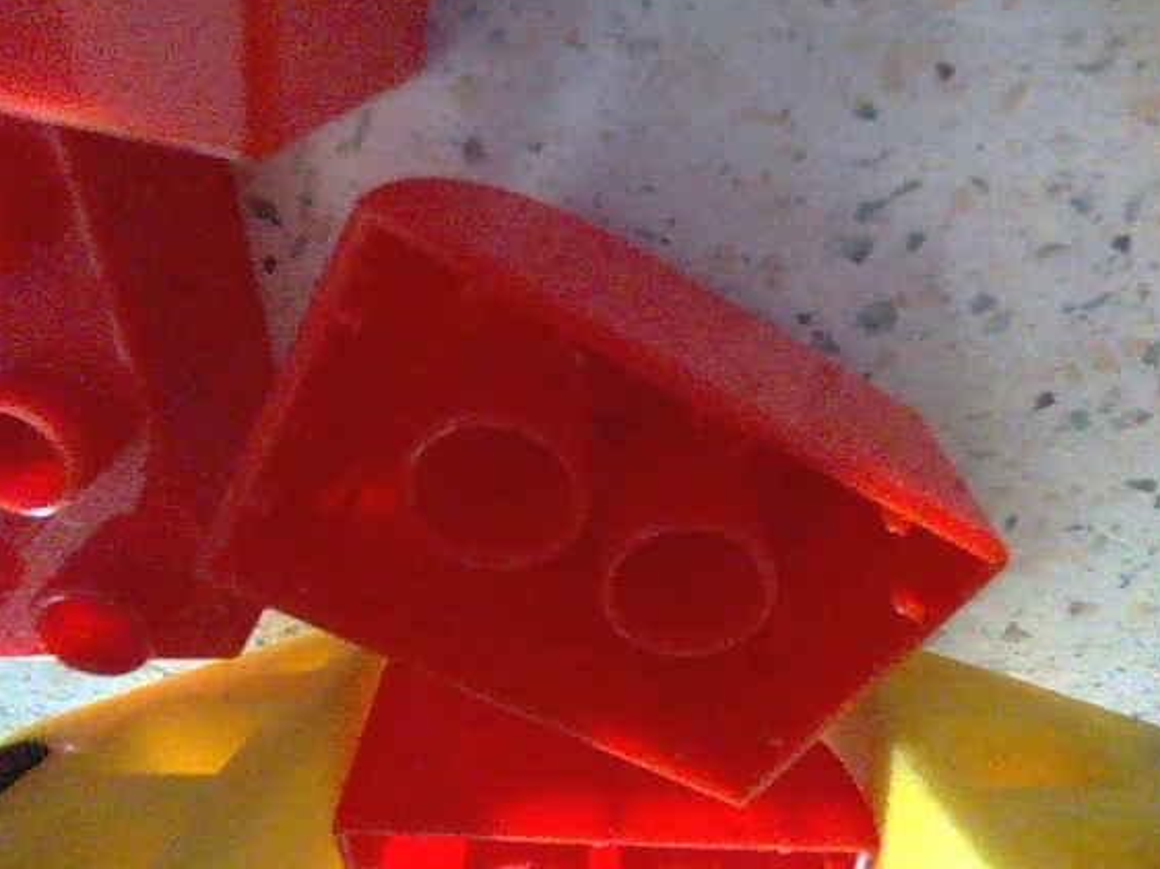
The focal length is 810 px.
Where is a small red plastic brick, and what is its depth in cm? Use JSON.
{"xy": [543, 475], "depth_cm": 5.7}
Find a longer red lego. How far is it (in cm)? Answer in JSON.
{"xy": [457, 785], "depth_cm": 7.1}
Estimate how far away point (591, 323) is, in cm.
4.9
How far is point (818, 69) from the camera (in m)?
0.062
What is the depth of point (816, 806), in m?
0.071
